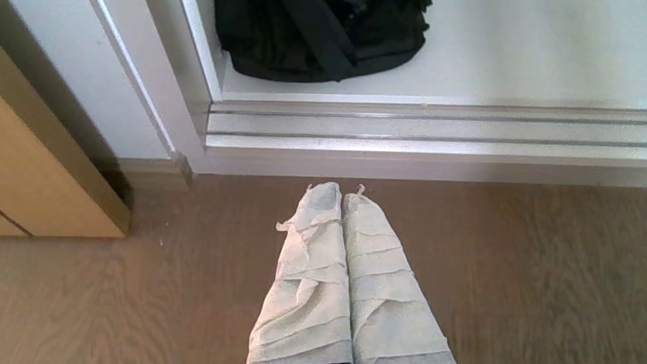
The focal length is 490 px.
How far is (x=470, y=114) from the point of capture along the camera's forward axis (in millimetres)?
811

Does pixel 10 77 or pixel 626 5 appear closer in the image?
pixel 10 77

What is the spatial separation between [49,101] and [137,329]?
34.1 centimetres

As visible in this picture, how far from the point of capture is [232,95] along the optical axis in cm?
81.7

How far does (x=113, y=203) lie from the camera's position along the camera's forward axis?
2.272ft

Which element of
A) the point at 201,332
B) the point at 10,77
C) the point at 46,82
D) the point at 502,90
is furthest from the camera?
the point at 502,90

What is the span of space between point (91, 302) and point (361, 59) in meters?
0.562

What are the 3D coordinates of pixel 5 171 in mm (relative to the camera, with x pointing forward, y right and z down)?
(558, -380, -14)

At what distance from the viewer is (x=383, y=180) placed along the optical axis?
0.831 metres

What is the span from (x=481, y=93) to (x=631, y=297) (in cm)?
38.4

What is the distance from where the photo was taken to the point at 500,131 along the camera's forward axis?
79.6 cm

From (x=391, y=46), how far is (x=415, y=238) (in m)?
0.304

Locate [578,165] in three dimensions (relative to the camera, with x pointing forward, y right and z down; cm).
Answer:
(79.5, 40.0, -2.5)

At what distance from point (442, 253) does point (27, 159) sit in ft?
1.929

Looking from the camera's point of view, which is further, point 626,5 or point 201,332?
point 626,5

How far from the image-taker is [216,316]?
0.705 meters

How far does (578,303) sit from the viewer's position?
0.734 metres

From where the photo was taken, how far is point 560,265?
0.763 metres

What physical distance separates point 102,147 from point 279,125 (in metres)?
0.274

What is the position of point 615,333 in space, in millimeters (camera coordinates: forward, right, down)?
(712, 420, 220)

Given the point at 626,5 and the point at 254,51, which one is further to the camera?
the point at 626,5

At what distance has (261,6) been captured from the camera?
737 millimetres

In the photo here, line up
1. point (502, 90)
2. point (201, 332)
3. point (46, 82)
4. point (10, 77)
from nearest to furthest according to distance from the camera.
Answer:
point (10, 77)
point (46, 82)
point (201, 332)
point (502, 90)
